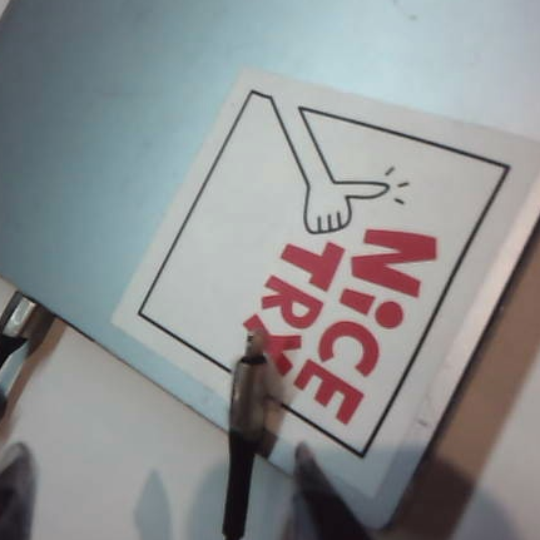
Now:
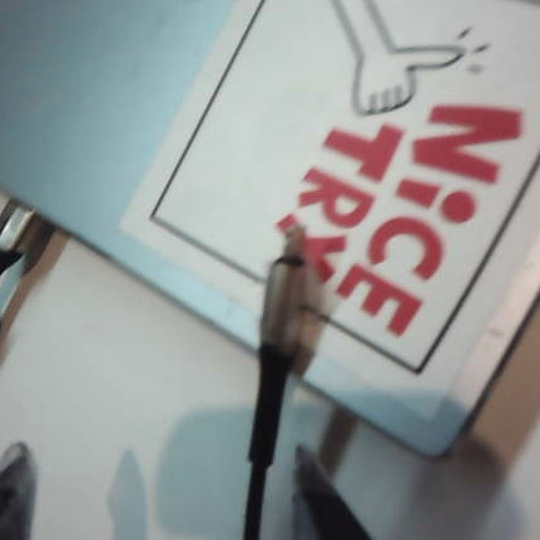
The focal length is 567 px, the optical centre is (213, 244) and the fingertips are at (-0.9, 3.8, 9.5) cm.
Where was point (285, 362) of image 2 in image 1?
[252, 447]
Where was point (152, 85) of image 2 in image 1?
[138, 200]
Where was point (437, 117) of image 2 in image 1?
[370, 239]
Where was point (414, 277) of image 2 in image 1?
[356, 373]
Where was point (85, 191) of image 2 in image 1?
[82, 288]
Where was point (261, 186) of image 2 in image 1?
[230, 289]
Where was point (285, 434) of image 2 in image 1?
[255, 507]
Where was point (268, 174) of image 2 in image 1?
[236, 280]
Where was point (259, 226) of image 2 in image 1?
[230, 323]
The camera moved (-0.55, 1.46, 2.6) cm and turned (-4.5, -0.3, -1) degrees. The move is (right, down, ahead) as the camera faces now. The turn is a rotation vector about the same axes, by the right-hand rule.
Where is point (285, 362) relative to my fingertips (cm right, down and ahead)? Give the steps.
In image 1: (252, 447)
Lens distortion: small
With the camera's turn undone = (252, 447) rotated by (4.5, 0.3, 1) degrees = (251, 399)
Parallax in y = 399 - 362 = 37 px
Pixels from centre = 399 - 244 = 155 px
Depth = (focal length × move down - pixels from centre × move ahead) / parallax = (567 × 1.46 - 155 × 2.6) / 37 = (827.82 - 403) / 37 = 424.82 / 37 = 11.5 cm
Right of the camera = (x - centre x) × depth / focal length = (285 - 213) × 11.5 / 567 = 1.5 cm
Down from the camera = (y - centre y) × depth / focal length = (362 - 244) × 11.5 / 567 = 2.4 cm
From the fingertips = (right, down, depth) - fingertips = (1.5, 2.4, 11.5) - (-0.9, 3.8, 9.5) = (2.4, -1.4, 2.0) cm
Between the fingers? no
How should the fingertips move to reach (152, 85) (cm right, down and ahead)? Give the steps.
In image 1: (138, 200)
Lens distortion: small
With the camera's turn undone = (138, 200) rotated by (4.5, 0.3, 1) degrees = (142, 154)
Parallax in y = 154 - 85 = 69 px
Pixels from centre = 154 - 244 = -90 px
Depth = (focal length × move down - pixels from centre × move ahead) / parallax = (567 × 1.46 - (-90) × 2.6) / 69 = (827.82 - (-234)) / 69 = 1061.82 / 69 = 15.4 cm
Right of the camera = (x - centre x) × depth / focal length = (152 - 213) × 15.4 / 567 = -1.7 cm
Down from the camera = (y - centre y) × depth / focal length = (85 - 244) × 15.4 / 567 = -4.3 cm
From the fingertips = (right, down, depth) - fingertips = (-1.7, -4.3, 15.4) - (-0.9, 3.8, 9.5) = (-0.8, -8.1, 5.9) cm
Between the fingers? no
